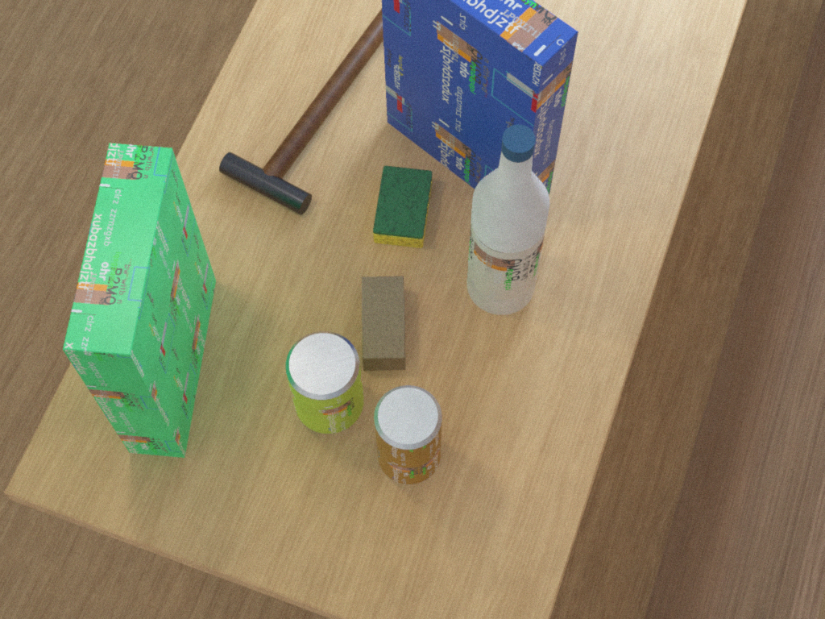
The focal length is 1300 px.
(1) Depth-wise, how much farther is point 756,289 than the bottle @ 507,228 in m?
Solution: 0.81
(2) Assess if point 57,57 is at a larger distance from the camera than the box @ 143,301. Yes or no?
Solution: yes
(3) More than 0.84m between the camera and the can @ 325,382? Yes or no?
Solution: yes
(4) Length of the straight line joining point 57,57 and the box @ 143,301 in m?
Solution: 1.62
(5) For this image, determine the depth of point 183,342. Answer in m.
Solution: 1.31
